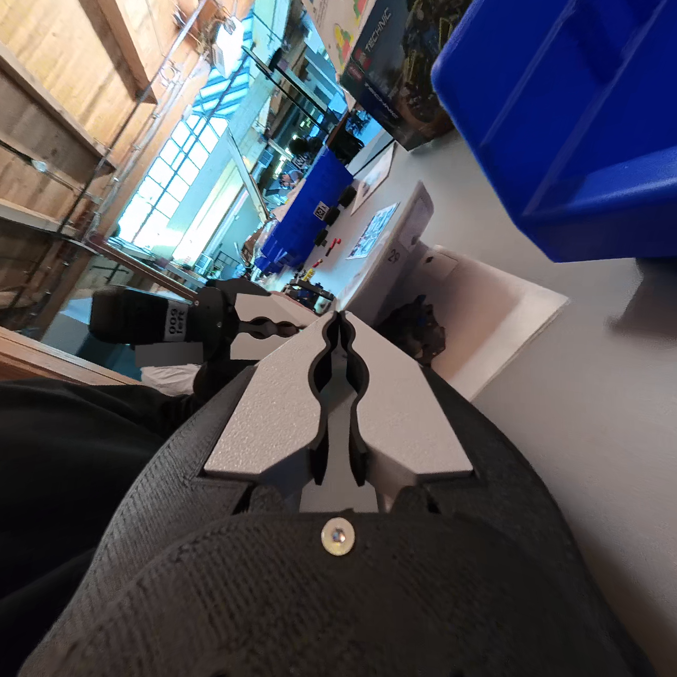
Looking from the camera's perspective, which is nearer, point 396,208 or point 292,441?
point 292,441

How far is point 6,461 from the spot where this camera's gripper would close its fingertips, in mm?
326

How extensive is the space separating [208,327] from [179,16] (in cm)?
643.6

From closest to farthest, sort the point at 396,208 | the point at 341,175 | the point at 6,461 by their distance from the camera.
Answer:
1. the point at 6,461
2. the point at 396,208
3. the point at 341,175

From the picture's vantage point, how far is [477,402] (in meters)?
0.13

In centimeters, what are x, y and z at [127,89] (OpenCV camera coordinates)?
(-305.6, -360.8, 411.3)

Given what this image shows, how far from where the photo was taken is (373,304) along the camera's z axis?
18.7cm

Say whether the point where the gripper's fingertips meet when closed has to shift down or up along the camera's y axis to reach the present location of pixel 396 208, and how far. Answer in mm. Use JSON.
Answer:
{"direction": "up", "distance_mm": 154}

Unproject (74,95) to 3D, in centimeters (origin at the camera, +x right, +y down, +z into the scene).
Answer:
(-315.3, -290.8, 339.8)

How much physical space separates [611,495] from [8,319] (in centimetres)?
623.6

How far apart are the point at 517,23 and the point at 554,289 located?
97mm

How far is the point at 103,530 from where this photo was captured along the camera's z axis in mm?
247

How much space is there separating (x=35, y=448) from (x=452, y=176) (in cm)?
47.5

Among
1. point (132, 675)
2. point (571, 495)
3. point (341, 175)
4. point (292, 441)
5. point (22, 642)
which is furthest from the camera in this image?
point (341, 175)

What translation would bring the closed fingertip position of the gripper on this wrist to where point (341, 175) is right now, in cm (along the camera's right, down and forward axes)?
(0.8, -41.7, 60.0)

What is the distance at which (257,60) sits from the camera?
9.466ft

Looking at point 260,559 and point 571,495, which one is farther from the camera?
point 571,495

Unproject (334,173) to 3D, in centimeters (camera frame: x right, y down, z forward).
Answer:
(-1.1, -43.1, 74.2)

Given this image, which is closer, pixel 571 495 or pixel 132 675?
pixel 132 675

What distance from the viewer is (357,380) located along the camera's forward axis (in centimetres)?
10.3

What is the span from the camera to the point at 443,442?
70mm

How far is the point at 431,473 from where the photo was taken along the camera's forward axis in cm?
6.4

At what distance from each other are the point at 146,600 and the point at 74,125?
198.79 inches

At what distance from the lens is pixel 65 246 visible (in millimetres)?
4428

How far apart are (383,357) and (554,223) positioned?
0.07 metres

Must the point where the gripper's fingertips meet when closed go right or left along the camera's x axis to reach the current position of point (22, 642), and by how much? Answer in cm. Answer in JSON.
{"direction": "left", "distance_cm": 19.4}

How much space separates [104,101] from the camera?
386.6cm
